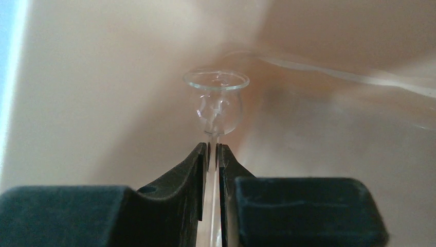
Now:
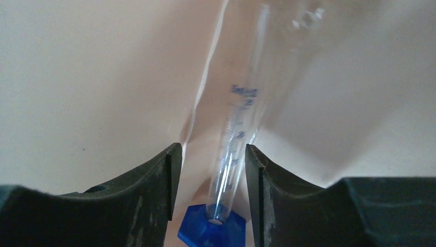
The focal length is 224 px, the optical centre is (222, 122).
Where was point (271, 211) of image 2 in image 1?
on the gripper
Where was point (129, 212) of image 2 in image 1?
on the gripper
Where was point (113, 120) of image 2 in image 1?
hidden
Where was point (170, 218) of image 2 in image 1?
on the gripper
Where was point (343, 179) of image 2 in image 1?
on the gripper
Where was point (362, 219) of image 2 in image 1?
on the gripper
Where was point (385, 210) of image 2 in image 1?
on the gripper
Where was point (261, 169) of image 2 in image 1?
on the gripper
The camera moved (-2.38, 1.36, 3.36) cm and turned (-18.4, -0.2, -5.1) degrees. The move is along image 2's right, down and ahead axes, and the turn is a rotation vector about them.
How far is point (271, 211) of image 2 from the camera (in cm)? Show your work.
Same point in image 1: it moves with the camera, so can't triangulate
Depth by eye ≈ 7.4 cm
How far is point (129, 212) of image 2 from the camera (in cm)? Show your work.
Same point in image 1: it moves with the camera, so can't triangulate
Depth by eye ≈ 6.7 cm
